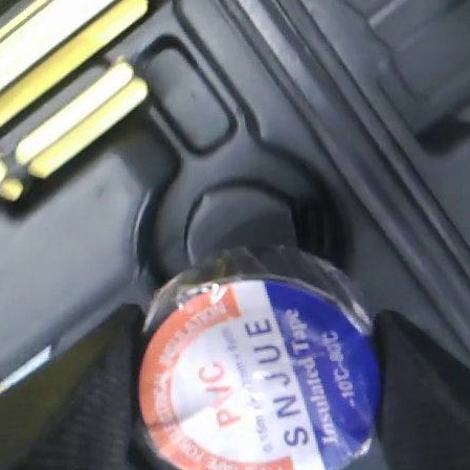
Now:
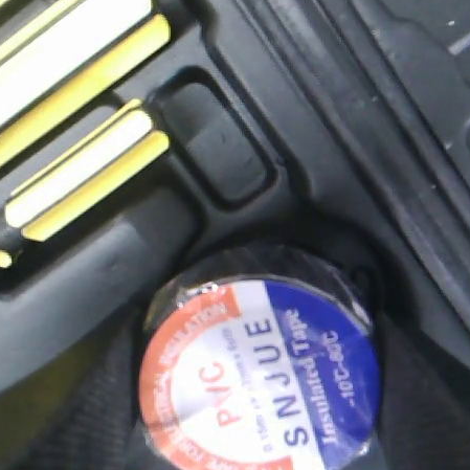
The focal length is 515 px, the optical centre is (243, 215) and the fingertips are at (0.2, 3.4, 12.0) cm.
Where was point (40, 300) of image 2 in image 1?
[44, 223]
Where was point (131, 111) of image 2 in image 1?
[116, 65]
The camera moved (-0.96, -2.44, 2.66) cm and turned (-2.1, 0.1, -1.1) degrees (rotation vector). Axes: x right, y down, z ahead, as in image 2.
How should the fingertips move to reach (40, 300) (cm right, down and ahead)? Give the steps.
Match in image 1: (44, 223)
Lens distortion: small
With the camera's turn undone = (44, 223) rotated by (2.1, -0.1, 1.1) degrees = (43, 200)
Parallax in y = 200 − 300 = -100 px
Pixels from centre = 200 − 215 = -15 px
Depth = (focal length × move down − pixels from centre × move ahead) / parallax = (515 × (-2.44) − (-15) × 2.66) / (-100) = (-1256.6 − (-39.9)) / (-100) = -1216.7 / (-100) = 12.2 cm
Right of the camera = (x − centre x) × depth / focal length = (40 − 243) × 12.2 / 515 = -4.8 cm
Down from the camera = (y − centre y) × depth / focal length = (300 − 215) × 12.2 / 515 = 2.0 cm
Offset = (right, down, depth) − fingertips = (-4.8, 2.0, 12.2) − (0.2, 3.4, 12.0) = (-5.0, -1.4, 0.2) cm
Between the fingers? maybe
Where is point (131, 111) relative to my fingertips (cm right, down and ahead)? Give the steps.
Match in image 1: (116, 65)
Lens distortion: small
With the camera's turn undone = (116, 65) rotated by (2.1, -0.1, 1.1) degrees = (117, 42)
Parallax in y = 42 − 111 = -69 px
Pixels from centre = 42 − 215 = -173 px
Depth = (focal length × move down − pixels from centre × move ahead) / parallax = (515 × (-2.44) − (-173) × 2.66) / (-69) = (-1256.6 − (-460.18)) / (-69) = -796.42 / (-69) = 11.5 cm
Right of the camera = (x − centre x) × depth / focal length = (131 − 243) × 11.5 / 515 = -2.5 cm
Down from the camera = (y − centre y) × depth / focal length = (111 − 215) × 11.5 / 515 = -2.3 cm
Offset = (right, down, depth) − fingertips = (-2.5, -2.3, 11.5) − (0.2, 3.4, 12.0) = (-2.7, -5.7, -0.5) cm
Between the fingers? no
